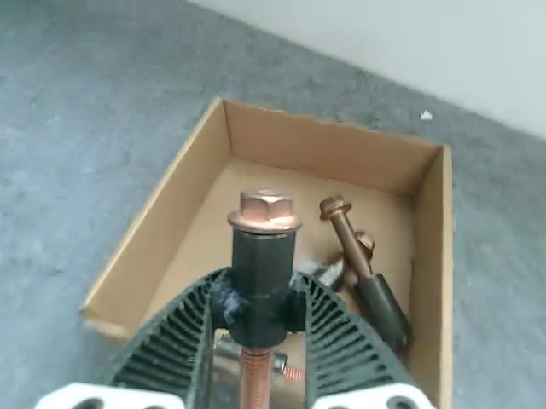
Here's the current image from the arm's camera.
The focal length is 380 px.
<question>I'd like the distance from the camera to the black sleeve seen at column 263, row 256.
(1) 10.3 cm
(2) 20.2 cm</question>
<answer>1</answer>
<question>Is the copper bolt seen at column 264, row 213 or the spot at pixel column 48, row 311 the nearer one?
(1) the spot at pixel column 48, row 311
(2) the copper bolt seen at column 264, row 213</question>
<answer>2</answer>
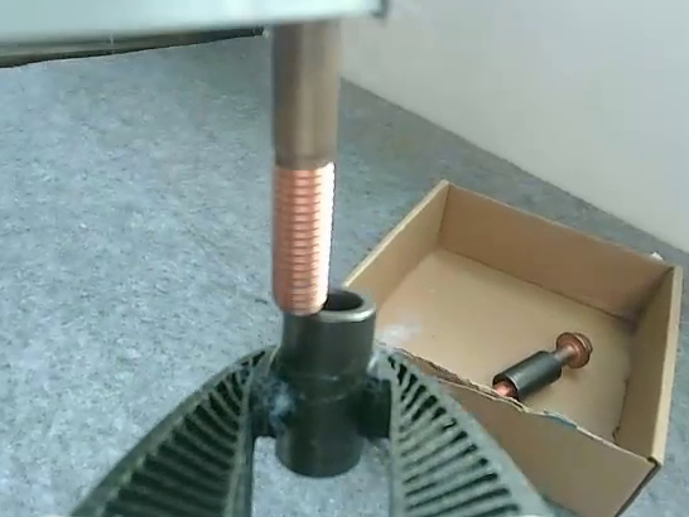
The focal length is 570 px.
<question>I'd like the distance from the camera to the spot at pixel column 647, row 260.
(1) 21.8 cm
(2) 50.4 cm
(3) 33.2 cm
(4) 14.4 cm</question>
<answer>3</answer>
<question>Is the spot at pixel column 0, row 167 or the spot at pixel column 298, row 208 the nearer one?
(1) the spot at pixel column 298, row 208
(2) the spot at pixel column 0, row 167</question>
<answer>1</answer>
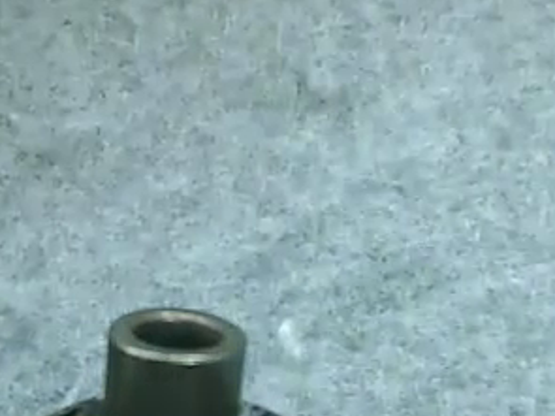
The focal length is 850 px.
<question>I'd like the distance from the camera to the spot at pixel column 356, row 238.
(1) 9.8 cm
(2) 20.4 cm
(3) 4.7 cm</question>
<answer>2</answer>
